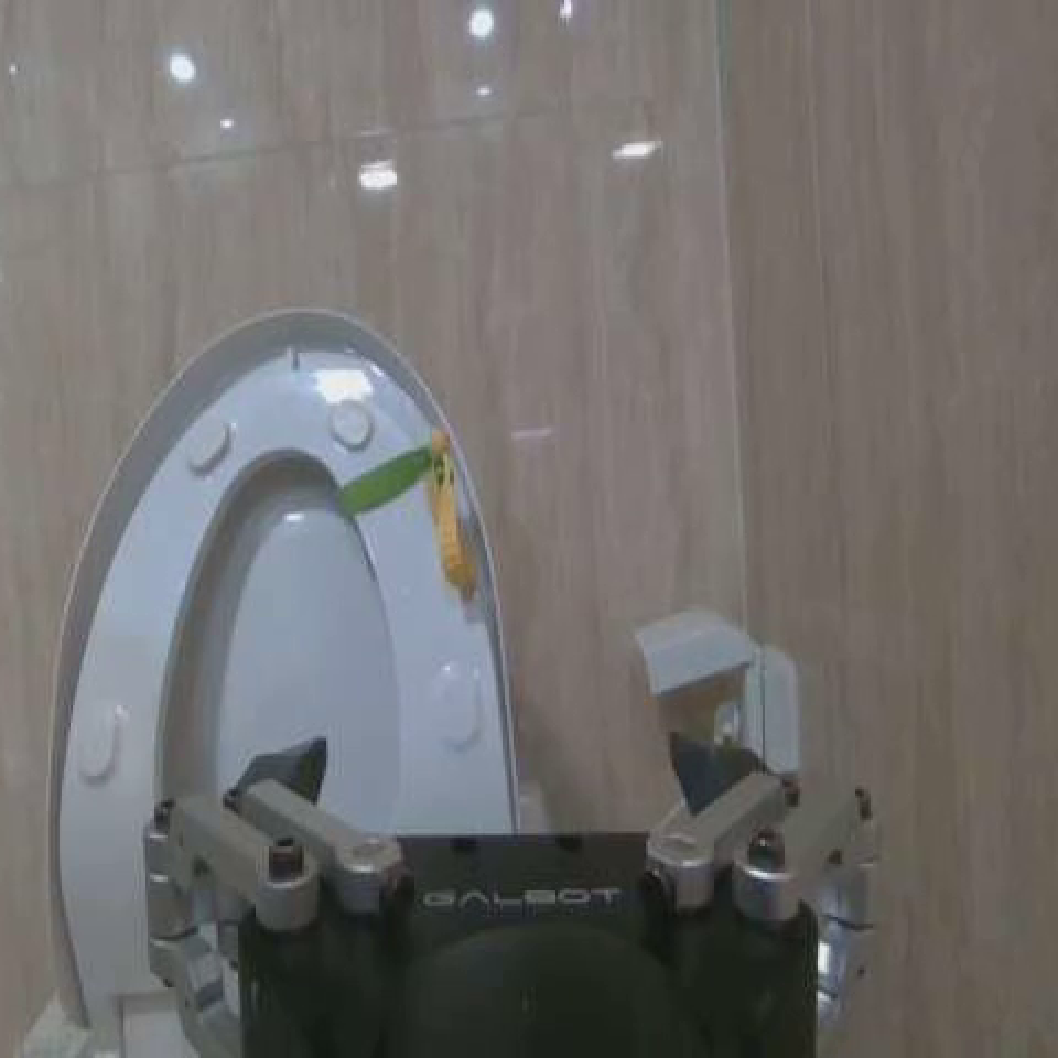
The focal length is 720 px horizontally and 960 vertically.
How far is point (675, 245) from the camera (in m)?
0.89
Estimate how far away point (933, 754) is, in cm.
50.4
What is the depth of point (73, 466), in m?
0.93
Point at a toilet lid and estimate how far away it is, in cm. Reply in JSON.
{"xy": [250, 618], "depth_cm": 65.2}
